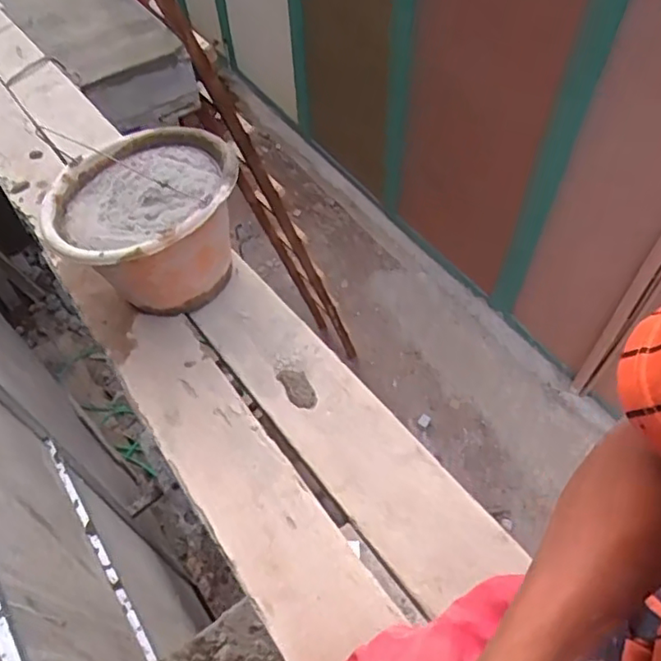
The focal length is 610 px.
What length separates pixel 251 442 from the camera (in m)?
0.73

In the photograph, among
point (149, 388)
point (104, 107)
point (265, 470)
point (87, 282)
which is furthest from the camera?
point (104, 107)

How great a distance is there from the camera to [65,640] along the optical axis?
1.07 m

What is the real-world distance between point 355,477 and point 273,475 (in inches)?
3.70

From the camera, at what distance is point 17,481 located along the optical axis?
4.446ft

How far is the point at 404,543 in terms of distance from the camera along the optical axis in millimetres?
634

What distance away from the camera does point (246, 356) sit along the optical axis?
81.7 cm

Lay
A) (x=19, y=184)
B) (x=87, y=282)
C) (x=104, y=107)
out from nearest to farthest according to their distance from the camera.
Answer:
1. (x=87, y=282)
2. (x=19, y=184)
3. (x=104, y=107)

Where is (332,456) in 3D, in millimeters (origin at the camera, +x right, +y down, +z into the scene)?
(2, 147, 714)

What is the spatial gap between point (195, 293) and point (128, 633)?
1.05 metres

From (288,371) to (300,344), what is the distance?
0.04 m

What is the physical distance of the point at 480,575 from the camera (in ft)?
1.99

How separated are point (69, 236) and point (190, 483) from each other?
1.112ft

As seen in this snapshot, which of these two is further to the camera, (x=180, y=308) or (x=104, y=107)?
(x=104, y=107)

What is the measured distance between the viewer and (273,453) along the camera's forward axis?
0.72m

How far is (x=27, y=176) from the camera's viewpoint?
1.12 m

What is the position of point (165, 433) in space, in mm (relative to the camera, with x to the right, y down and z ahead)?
(-200, 125, 743)

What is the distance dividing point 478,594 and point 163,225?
0.55 metres

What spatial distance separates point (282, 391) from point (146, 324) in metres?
0.24

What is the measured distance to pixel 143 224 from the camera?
0.77 meters

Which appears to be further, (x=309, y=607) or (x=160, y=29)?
(x=160, y=29)

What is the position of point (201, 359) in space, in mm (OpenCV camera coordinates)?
(-174, 39, 823)

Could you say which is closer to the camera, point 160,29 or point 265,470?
point 265,470
